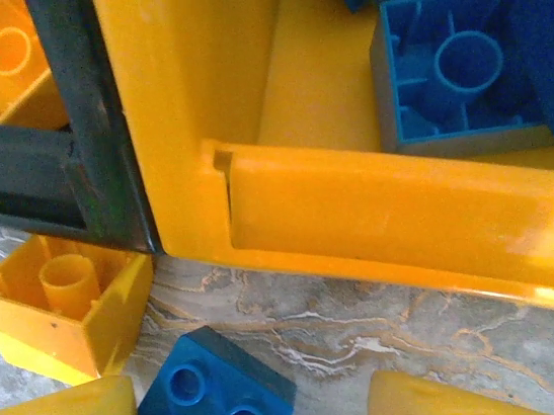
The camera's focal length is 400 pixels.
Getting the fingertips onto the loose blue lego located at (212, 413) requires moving 0.9 centimetres to the left, 0.2 centimetres down and 0.4 centimetres back.
